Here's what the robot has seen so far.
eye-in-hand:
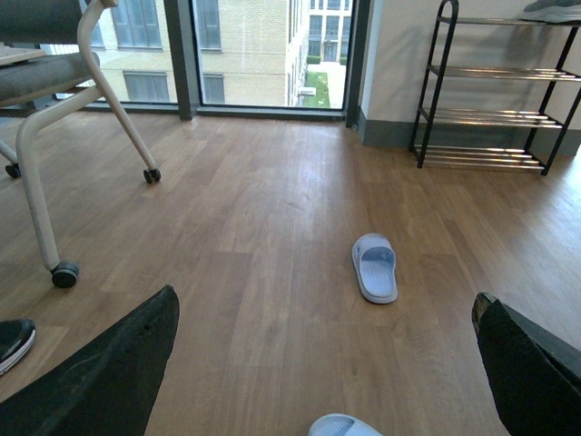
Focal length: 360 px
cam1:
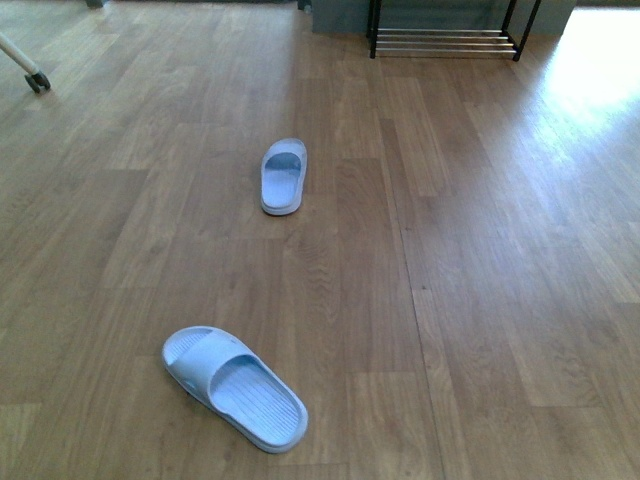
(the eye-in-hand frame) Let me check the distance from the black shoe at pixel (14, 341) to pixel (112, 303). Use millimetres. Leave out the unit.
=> 172
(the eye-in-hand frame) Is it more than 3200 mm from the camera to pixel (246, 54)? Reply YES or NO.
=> NO
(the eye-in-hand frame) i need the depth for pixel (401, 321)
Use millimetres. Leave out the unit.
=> 737
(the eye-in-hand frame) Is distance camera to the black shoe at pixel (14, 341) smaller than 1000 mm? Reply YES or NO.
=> YES
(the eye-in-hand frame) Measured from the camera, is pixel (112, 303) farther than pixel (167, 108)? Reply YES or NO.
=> NO
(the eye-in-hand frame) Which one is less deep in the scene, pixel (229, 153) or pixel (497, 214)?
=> pixel (497, 214)
